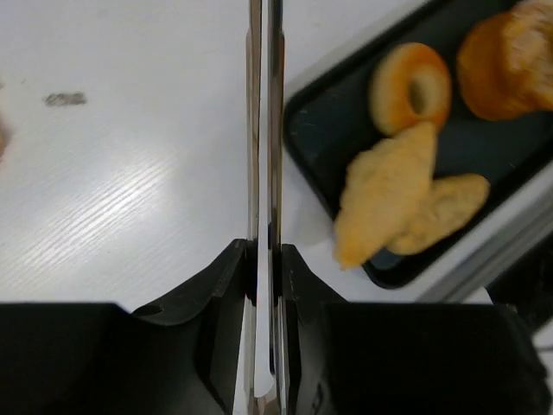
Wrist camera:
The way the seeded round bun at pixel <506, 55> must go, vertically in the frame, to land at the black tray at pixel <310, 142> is down.
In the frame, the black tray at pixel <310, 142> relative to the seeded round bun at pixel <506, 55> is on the left.
